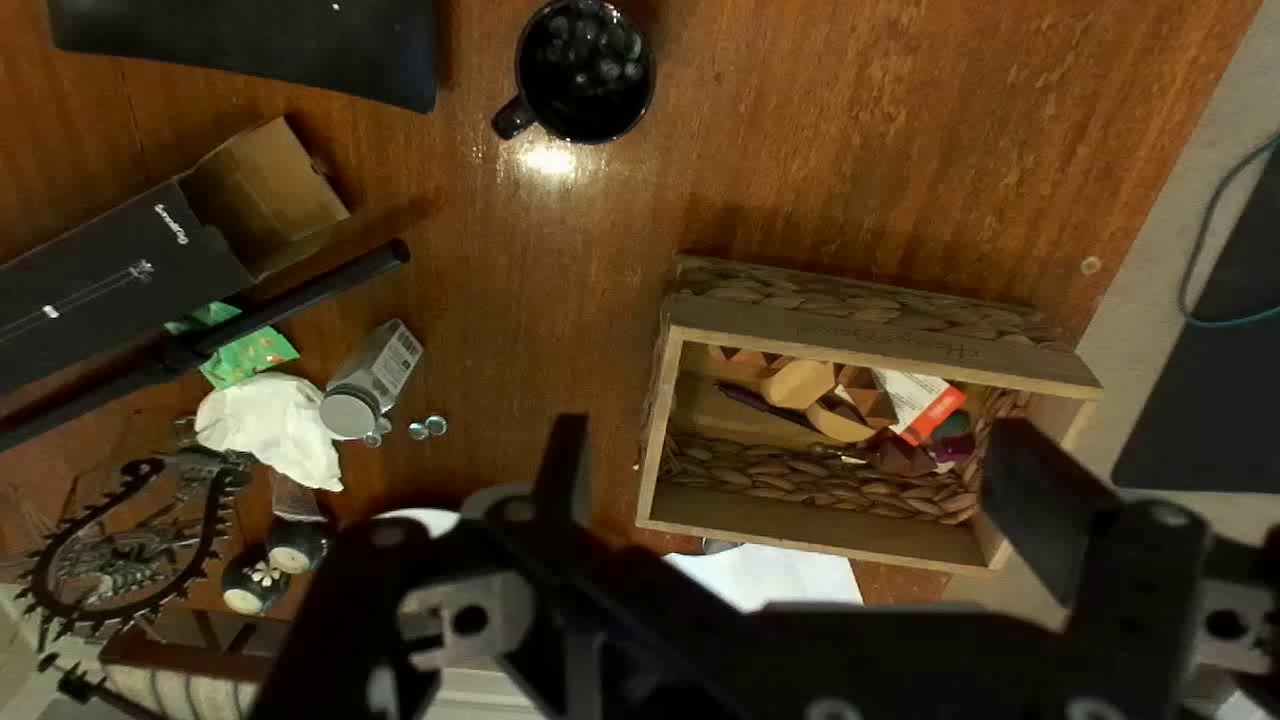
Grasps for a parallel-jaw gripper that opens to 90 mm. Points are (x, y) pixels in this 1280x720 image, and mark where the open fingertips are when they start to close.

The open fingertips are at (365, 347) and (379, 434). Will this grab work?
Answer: Yes

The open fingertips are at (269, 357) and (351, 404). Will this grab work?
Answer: No

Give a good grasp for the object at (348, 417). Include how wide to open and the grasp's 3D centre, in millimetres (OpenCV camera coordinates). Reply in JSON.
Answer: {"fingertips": [[320, 370], [401, 414]], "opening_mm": 70, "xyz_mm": [-226, 23, 585]}

